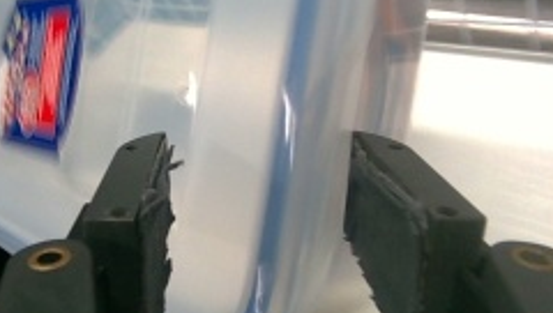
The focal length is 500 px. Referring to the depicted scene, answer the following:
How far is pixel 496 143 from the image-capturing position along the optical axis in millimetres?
427

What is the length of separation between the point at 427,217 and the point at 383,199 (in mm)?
13

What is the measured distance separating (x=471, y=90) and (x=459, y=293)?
16.96 inches

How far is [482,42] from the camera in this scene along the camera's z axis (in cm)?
50.4

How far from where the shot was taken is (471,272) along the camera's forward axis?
0.074 metres

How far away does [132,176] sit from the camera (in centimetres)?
8.0

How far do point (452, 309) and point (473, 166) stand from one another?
368 mm

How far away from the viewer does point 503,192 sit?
0.396 metres

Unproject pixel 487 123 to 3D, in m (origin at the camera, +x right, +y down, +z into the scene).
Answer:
(0.175, -0.029, 0.444)

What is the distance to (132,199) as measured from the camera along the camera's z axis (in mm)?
74

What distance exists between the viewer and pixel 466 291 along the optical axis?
7.4cm

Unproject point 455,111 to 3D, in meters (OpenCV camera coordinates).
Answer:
(0.156, -0.040, 0.464)

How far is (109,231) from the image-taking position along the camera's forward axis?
0.068 meters

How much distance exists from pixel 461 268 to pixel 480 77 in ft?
1.455

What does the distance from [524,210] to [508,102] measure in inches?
4.39

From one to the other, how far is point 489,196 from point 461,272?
0.349 metres

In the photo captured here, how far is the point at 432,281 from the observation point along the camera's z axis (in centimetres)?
7.4

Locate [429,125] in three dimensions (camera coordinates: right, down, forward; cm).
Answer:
(13.4, -2.8, 46.3)
